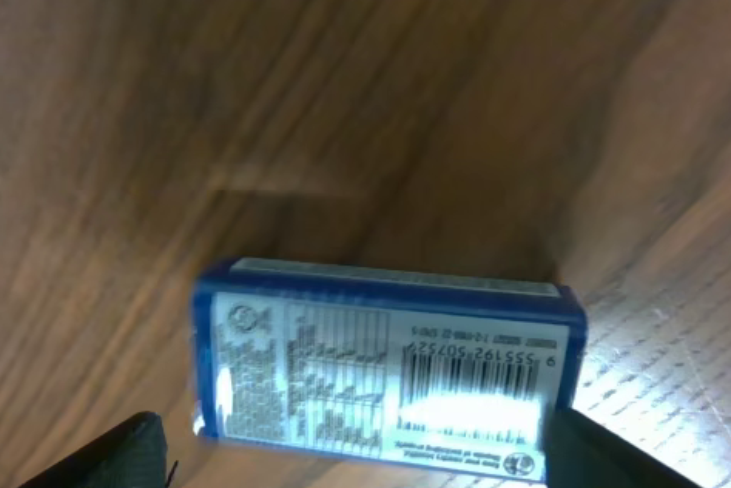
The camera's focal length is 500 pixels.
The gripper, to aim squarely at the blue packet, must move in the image up.
